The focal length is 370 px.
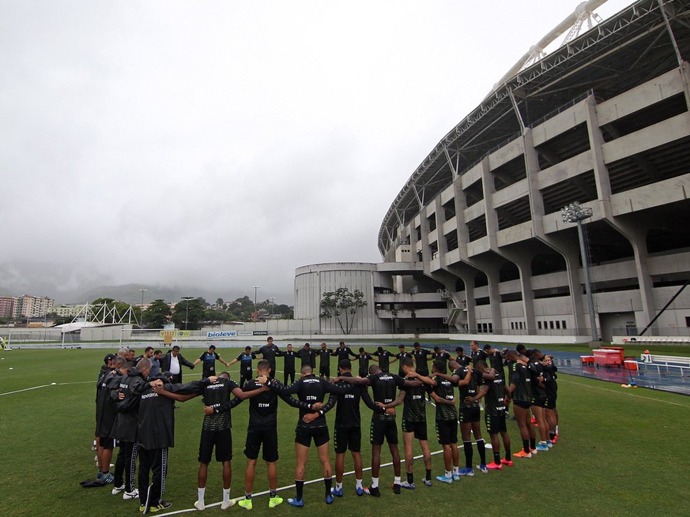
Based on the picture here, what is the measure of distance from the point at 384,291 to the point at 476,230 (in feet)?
101

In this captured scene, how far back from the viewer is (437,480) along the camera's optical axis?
6685mm

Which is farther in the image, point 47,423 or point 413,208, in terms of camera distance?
point 413,208

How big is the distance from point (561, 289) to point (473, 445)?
143 ft

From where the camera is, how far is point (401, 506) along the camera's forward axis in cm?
575

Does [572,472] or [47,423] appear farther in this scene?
[47,423]

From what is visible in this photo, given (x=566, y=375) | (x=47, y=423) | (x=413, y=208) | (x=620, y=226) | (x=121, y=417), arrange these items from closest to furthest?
(x=121, y=417) < (x=47, y=423) < (x=566, y=375) < (x=620, y=226) < (x=413, y=208)

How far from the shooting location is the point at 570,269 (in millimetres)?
39522

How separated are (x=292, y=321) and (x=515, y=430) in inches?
2628

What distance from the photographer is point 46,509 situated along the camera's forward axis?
581cm

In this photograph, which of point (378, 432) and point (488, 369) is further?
point (488, 369)

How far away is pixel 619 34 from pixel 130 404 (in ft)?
137

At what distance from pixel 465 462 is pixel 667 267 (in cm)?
3722

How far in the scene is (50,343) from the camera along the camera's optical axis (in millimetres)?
58538

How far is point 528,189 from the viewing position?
39.1 meters

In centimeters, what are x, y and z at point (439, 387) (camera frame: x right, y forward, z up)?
(176, 687, -239)

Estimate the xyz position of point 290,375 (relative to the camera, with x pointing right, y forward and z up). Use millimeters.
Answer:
(-2527, 17474, -5465)

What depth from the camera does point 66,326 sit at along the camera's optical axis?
261 feet

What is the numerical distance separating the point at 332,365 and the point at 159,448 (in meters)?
20.8

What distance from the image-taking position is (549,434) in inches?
341

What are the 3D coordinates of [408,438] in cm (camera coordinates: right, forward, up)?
(113, 662, -322)

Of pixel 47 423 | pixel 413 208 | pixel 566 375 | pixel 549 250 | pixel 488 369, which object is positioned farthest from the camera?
pixel 413 208

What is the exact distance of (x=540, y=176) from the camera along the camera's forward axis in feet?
125
